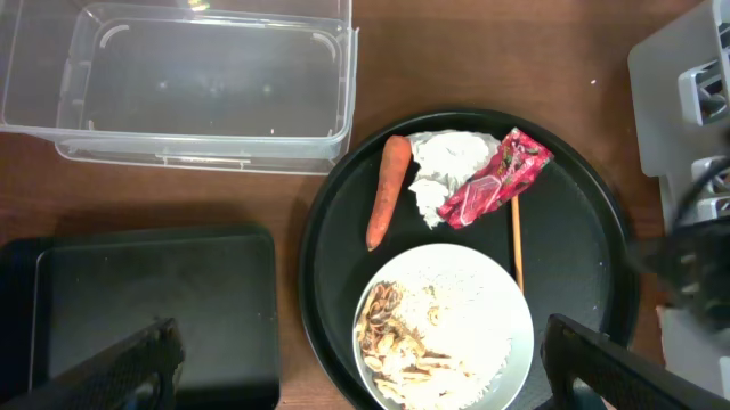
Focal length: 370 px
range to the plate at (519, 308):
389 millimetres.
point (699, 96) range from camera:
379 millimetres.
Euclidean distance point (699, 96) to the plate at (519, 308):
288 millimetres.
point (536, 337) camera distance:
401 millimetres.
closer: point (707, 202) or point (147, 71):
Point (707, 202).
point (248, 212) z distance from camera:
411 millimetres.
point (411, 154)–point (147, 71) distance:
321 millimetres.
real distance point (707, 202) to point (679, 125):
87 millimetres.
